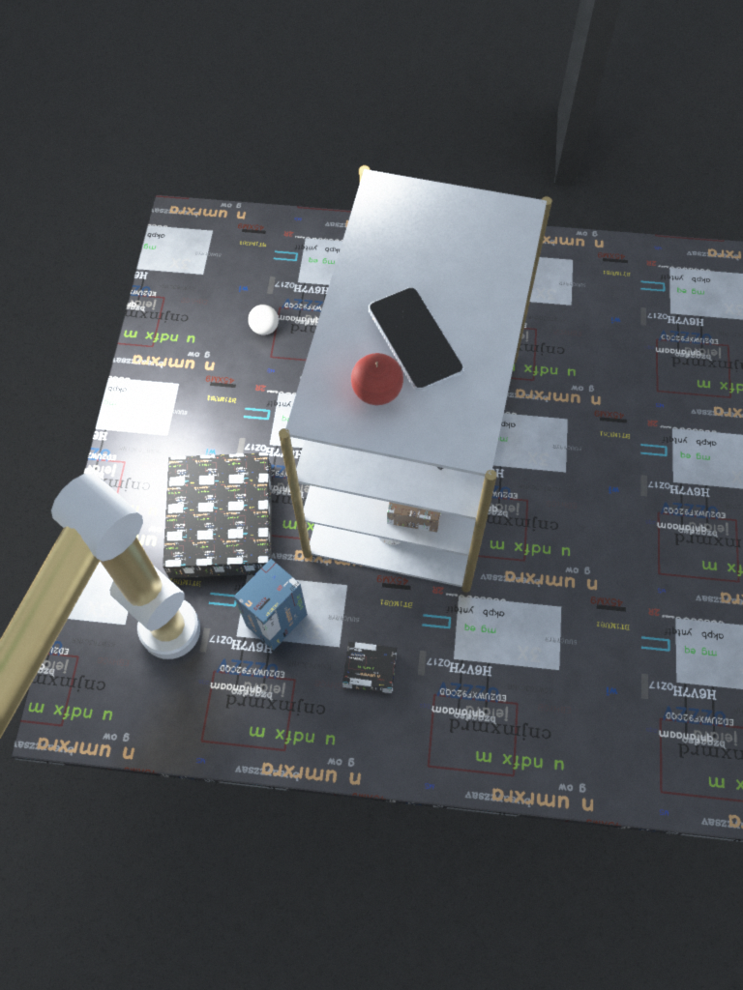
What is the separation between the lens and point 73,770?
2348 millimetres

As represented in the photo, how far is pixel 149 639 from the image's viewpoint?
164.7 cm

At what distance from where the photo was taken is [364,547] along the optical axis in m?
1.739

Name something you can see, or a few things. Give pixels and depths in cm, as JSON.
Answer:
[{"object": "phone", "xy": [416, 339], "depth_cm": 139.2}]

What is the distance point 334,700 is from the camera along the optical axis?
1.636 m

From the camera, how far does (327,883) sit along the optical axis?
2.237 meters

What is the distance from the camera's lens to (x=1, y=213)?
305.1cm

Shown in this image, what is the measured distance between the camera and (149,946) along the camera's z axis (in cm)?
218.8

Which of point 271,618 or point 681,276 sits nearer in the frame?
point 271,618

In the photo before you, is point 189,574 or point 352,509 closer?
point 352,509

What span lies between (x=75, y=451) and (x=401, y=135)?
1430 mm

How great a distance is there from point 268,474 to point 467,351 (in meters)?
0.507

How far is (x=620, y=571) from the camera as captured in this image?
67.83 inches

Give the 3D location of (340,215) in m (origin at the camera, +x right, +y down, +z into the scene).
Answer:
(-0.065, -0.576, 2.058)

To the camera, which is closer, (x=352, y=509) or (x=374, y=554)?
(x=352, y=509)

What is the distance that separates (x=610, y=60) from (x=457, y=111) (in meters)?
0.558

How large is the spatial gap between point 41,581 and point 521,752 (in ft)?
2.639

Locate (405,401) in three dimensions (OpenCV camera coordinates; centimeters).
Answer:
(4.7, -12.7, 136.0)
